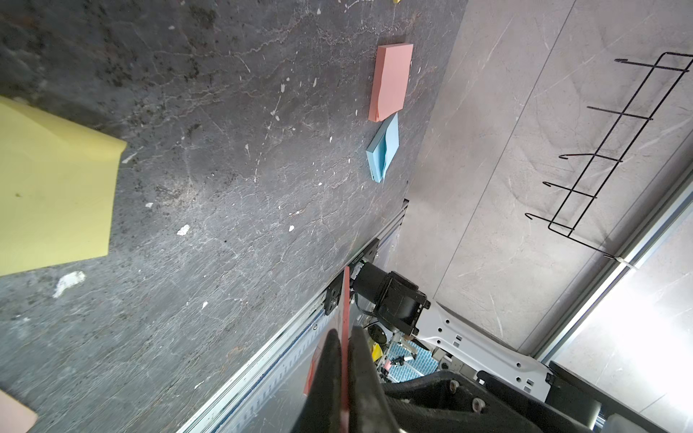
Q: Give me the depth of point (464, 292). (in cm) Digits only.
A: 72.4
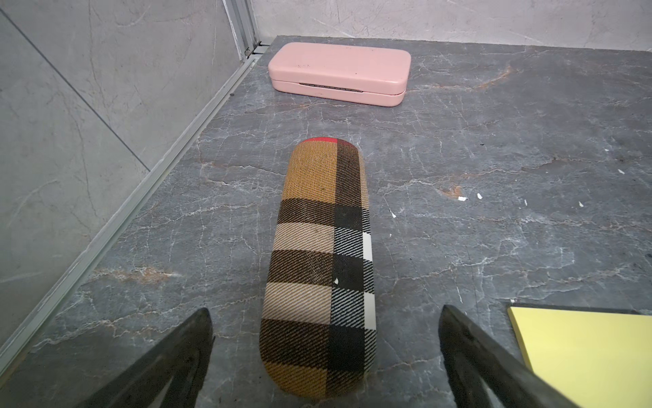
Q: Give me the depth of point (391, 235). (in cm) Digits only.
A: 16.8
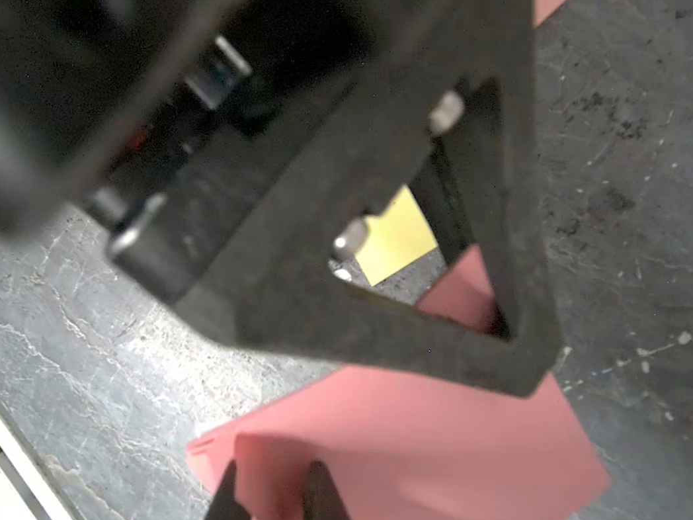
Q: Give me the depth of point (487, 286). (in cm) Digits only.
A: 9.5
